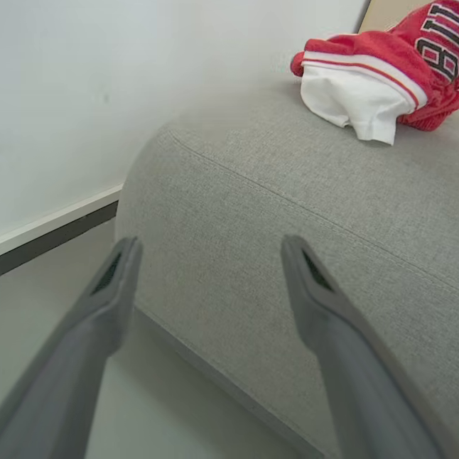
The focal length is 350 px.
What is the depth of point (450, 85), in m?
0.357
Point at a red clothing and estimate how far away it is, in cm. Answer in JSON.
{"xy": [387, 68], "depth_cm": 34.6}
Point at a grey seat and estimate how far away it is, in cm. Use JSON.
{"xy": [387, 246], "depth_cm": 27.0}
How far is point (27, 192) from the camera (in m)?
0.542
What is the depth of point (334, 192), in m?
0.298
